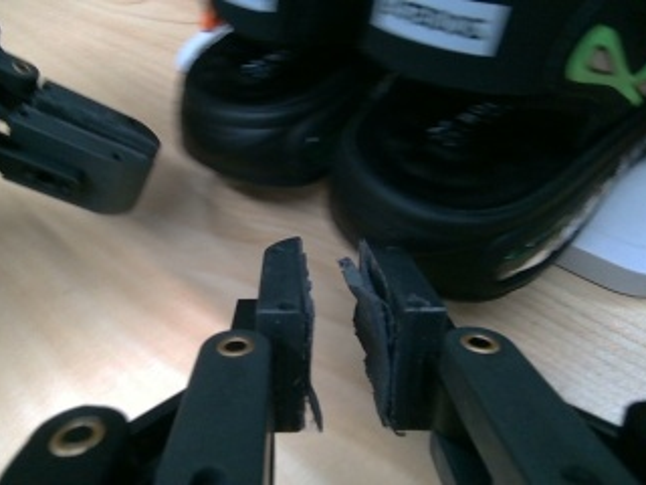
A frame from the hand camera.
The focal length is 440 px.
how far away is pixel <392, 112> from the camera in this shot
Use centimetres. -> Roughly 13.4 cm
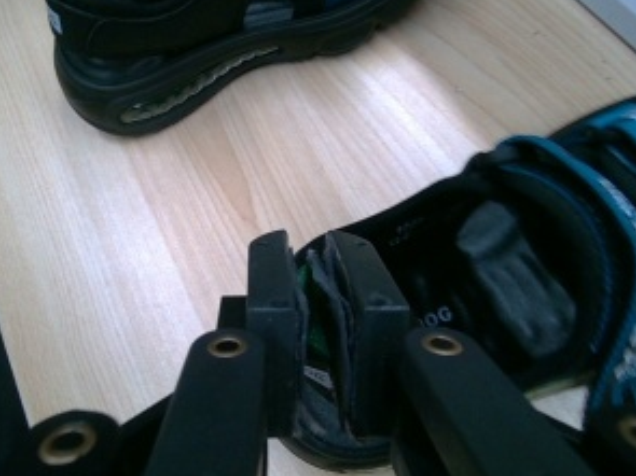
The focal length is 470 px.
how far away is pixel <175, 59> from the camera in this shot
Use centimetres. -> Roughly 19.6 cm
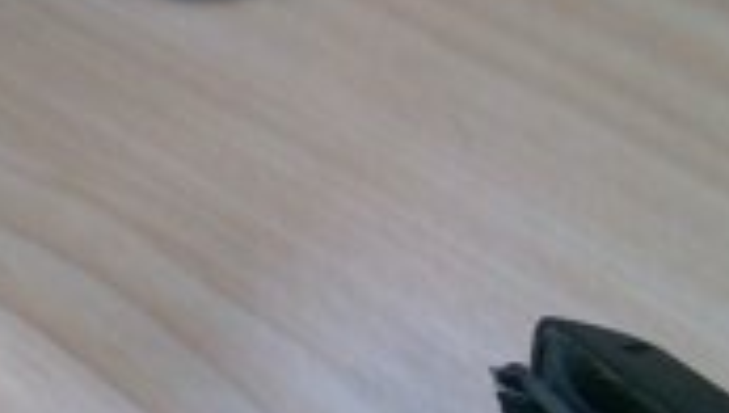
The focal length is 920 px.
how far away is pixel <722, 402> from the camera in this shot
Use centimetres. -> Roughly 8.4 cm
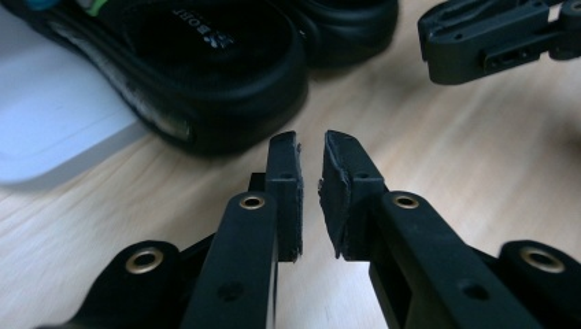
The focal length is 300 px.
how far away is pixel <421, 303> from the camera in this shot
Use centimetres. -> Roughly 5.4 cm
